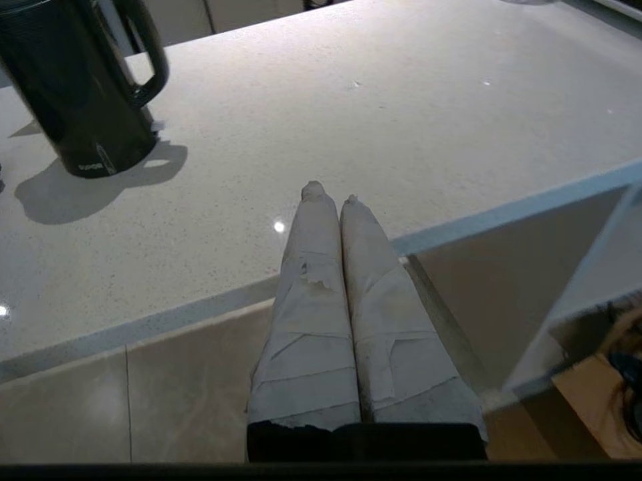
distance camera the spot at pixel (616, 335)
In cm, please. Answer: 105.8 cm.
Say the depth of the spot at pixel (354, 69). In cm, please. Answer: 66.8 cm.
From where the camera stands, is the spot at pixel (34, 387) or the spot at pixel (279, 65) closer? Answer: The spot at pixel (279, 65).
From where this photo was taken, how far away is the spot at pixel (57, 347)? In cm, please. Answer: 39.0 cm.
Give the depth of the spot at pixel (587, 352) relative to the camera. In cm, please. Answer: 112.6 cm.
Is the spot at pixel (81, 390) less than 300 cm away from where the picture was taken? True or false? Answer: True.
